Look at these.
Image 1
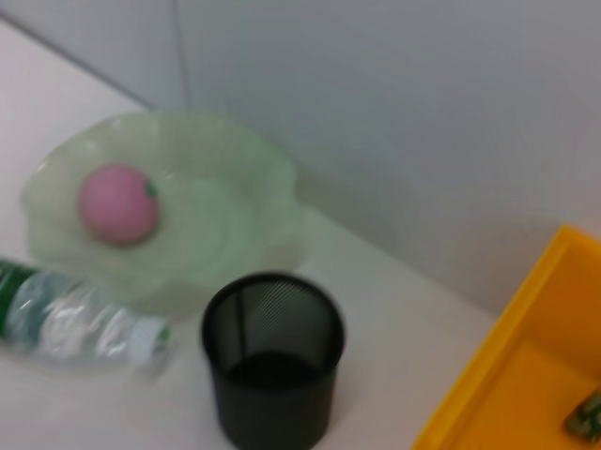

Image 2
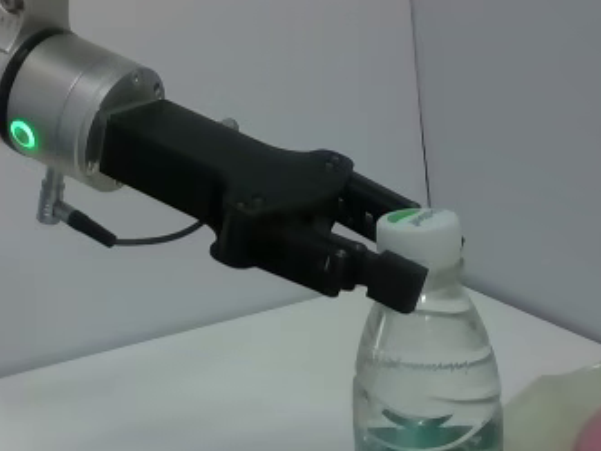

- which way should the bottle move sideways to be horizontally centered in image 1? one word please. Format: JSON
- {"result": "right"}
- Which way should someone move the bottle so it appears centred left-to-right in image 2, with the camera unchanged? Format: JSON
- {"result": "left"}
